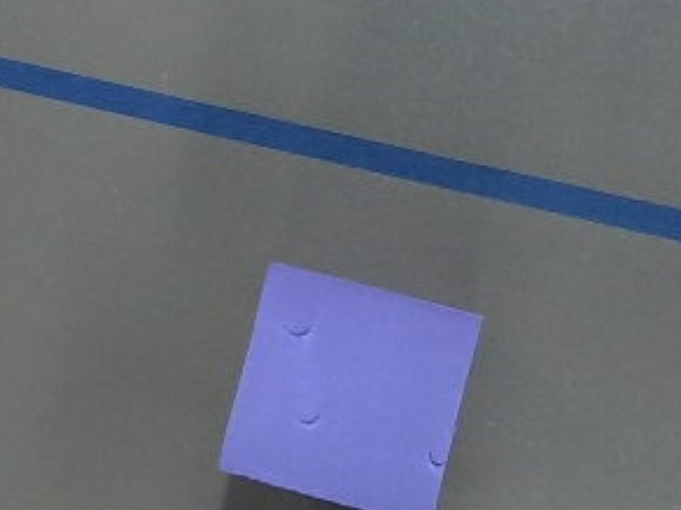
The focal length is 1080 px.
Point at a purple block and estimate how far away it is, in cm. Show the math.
Pixel: (357, 366)
Edge pixels: (245, 367), (455, 421)
Apparent span = √((455 - 245)² + (421 - 367)²) = 217 px
Actual span ≈ 6.0 cm
Distance = focal length · actual span / apparent span = 1080 · 6.0 / 217 = 29.9 cm
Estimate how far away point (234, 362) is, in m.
0.36
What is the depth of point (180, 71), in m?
0.37
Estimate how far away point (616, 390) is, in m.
0.35
